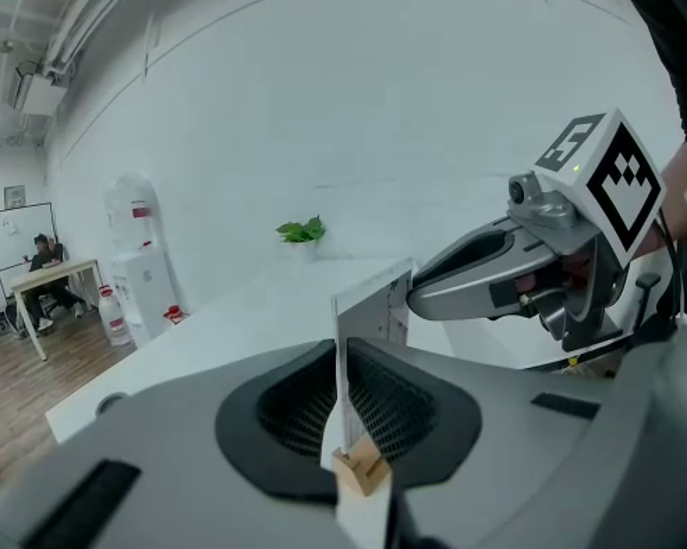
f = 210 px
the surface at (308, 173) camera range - 30.2 inches.
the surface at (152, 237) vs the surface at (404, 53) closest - The surface at (404, 53).
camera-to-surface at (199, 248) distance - 38.7 inches.
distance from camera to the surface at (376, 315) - 5.5 inches.
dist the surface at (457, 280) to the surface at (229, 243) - 40.7 inches.
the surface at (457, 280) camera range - 5.4 inches.
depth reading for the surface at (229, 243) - 36.9 inches.
